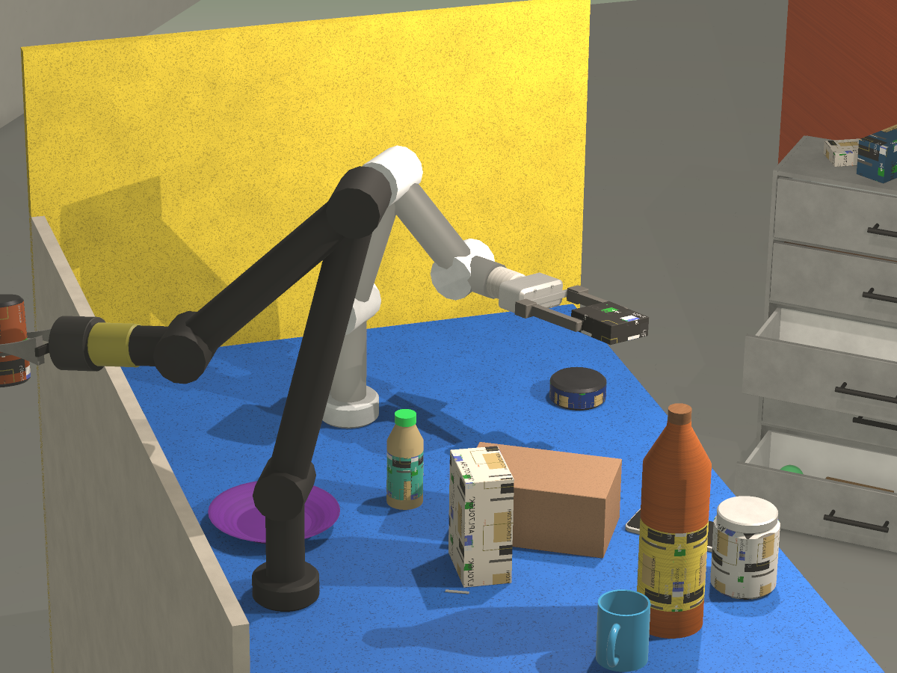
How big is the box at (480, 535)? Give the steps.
True span ≈ 18.4 cm
Edge pixels: (480, 586), (482, 447)
Span in the image = √((482 - 480)² + (586 - 447)²) = 139 px
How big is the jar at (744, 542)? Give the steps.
True span ≈ 13.6 cm
Edge pixels: (741, 599), (748, 497)
Span in the image = √((748 - 741)² + (599 - 497)²) = 102 px
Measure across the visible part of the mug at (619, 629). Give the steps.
True span ≈ 6.6 cm
Edge pixels: (596, 629), (649, 631)
Span in the image = √((649 - 596)² + (631 - 629)²) = 53 px
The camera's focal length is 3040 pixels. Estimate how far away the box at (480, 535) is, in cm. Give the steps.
Depth = focal length × true span / span in the image = 3040 × 18.4 / 139 = 402.4 cm
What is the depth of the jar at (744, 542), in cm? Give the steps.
Depth = focal length × true span / span in the image = 3040 × 13.6 / 102 = 405.3 cm
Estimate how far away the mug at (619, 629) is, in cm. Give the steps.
Depth = focal length × true span / span in the image = 3040 × 6.6 / 53 = 378.6 cm
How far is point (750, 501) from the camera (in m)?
4.037
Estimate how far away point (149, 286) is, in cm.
463.6
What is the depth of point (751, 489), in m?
6.043
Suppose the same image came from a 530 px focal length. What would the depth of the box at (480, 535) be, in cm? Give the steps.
Depth = focal length × true span / span in the image = 530 × 18.4 / 139 = 70.2 cm
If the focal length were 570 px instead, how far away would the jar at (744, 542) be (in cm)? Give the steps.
Depth = focal length × true span / span in the image = 570 × 13.6 / 102 = 76.0 cm
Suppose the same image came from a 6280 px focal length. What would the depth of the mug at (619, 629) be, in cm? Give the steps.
Depth = focal length × true span / span in the image = 6280 × 6.6 / 53 = 782.0 cm
